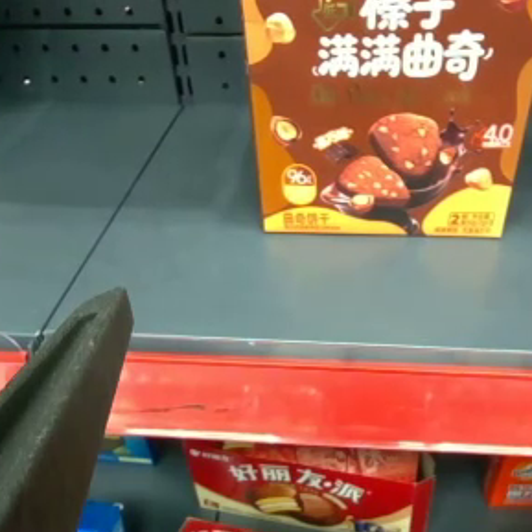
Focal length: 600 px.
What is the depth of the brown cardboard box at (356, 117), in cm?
29.6
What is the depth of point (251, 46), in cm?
27.8
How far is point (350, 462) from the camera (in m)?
0.594
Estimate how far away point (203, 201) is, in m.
0.383
